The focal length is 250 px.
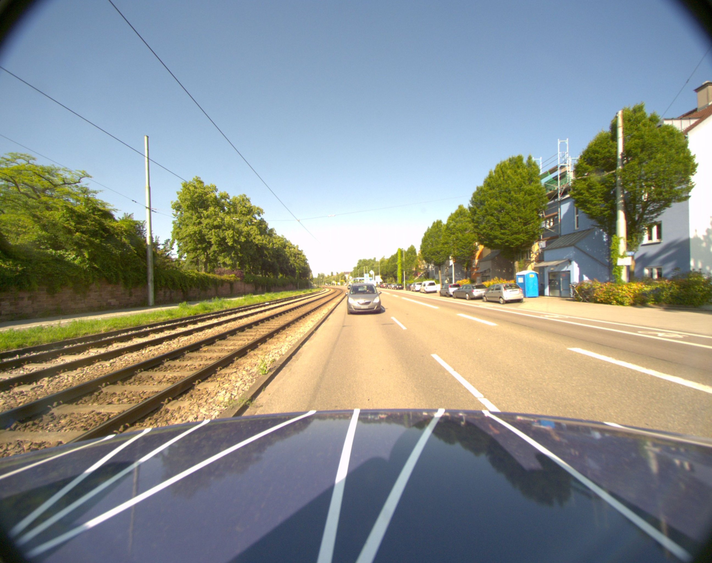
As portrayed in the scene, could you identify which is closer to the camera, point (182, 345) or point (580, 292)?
point (182, 345)

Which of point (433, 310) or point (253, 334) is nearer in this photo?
point (253, 334)

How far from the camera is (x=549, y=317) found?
1203cm

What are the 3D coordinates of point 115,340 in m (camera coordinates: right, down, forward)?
(-7.95, 1.84, 8.24)

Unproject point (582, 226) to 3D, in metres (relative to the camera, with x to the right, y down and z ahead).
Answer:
(17.11, -4.41, 18.98)

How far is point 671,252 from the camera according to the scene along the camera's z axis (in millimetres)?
14488

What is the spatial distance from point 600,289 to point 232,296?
33.4 meters

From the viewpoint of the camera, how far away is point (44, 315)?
451 inches

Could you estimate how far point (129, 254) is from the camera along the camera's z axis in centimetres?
1553

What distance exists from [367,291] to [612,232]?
50.5 ft

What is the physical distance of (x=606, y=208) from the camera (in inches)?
568

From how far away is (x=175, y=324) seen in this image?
11.0 meters

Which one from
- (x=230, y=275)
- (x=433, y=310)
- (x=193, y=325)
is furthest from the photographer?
(x=230, y=275)

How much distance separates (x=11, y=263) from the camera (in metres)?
10.3

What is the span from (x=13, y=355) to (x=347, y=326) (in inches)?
343

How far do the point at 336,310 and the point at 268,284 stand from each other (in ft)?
105

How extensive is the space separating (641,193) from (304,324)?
1805 cm

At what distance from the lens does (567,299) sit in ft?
60.7

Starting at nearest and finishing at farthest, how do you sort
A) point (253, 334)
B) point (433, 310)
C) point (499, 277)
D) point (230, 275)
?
point (253, 334) → point (433, 310) → point (499, 277) → point (230, 275)

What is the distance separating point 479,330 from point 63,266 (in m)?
19.3

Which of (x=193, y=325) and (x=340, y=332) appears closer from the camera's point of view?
(x=340, y=332)

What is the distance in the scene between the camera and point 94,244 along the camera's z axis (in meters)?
13.7

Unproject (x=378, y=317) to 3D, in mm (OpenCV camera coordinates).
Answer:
(1029, 1609, 12295)
